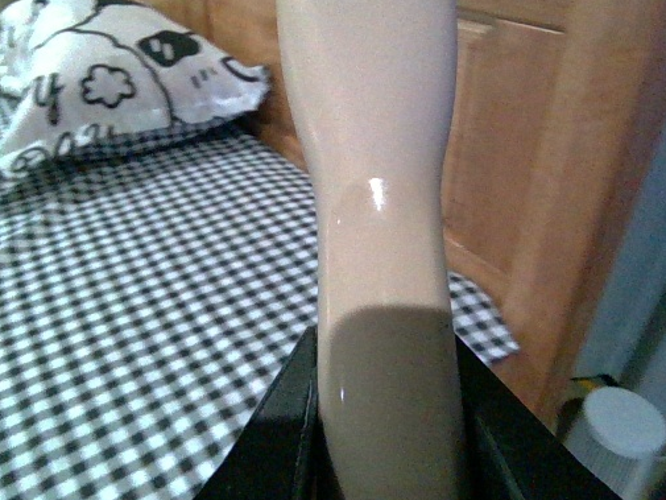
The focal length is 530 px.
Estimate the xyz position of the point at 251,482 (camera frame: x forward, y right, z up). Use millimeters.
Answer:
(64, -10, -28)

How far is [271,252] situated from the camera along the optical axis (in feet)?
1.910

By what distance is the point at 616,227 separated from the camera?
41.8 centimetres

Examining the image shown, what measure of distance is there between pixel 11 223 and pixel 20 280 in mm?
137

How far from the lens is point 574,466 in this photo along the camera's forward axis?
6.6 centimetres

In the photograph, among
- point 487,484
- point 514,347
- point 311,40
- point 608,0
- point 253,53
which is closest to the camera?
point 487,484

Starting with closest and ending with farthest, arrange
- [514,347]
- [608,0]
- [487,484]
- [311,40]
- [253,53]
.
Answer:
[487,484] < [311,40] < [608,0] < [514,347] < [253,53]

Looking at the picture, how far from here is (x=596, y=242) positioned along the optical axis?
0.407 m

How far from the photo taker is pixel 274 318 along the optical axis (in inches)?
19.61

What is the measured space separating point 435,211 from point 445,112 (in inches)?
0.83

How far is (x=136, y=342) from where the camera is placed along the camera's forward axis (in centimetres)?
47.6

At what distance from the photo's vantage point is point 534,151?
1.389ft

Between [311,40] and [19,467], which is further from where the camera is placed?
[19,467]

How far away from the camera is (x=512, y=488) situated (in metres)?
0.064

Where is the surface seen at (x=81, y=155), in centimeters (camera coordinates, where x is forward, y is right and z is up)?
(73.7, -35.8, 13.5)

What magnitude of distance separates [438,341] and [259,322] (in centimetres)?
42.5

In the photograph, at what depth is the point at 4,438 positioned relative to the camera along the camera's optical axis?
0.396m

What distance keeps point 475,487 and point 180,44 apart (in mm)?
768

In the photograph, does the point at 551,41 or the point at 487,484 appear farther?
the point at 551,41

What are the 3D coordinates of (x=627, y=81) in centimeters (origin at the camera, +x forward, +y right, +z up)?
(34.4, 19.7, 11.3)

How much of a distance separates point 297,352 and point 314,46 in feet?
0.187

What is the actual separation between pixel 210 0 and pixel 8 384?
60.9 centimetres

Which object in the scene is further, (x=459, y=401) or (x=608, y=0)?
(x=608, y=0)
